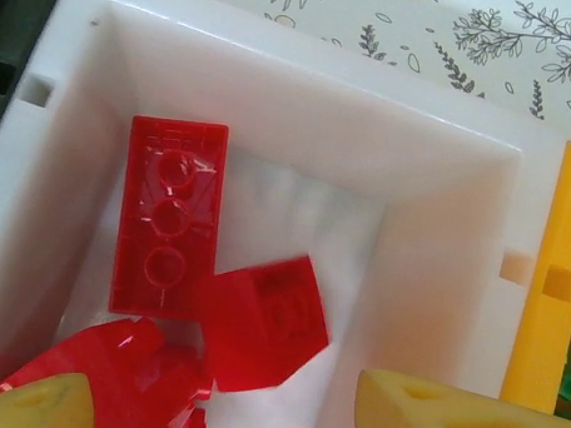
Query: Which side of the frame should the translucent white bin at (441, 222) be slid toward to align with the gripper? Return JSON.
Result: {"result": "left"}
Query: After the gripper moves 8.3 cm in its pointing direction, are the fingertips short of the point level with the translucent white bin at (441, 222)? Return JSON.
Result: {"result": false}
